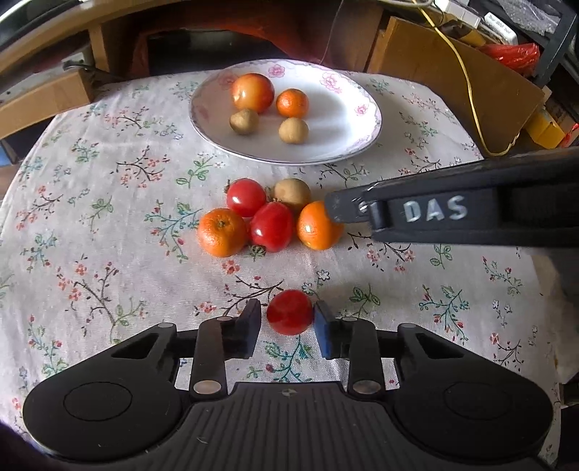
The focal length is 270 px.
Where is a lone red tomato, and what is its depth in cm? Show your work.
Position in the image: (290, 316)
Edge pixels: (284, 290), (295, 334)
Size in pixels = √((295 - 284)² + (334 - 290)²) = 45 px
Real size ≈ 2.6 cm
Distance from the camera = focal length × real size / size in pixels = 270 × 2.6 / 45 = 15.6 cm
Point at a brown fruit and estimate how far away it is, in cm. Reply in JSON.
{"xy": [291, 192], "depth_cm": 19.1}
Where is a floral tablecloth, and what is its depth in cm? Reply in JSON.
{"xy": [109, 217], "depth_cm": 18.7}
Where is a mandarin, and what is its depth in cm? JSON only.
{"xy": [292, 102], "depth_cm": 23.3}
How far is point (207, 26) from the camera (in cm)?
29.4
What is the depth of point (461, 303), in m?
0.184
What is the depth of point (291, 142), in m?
0.229
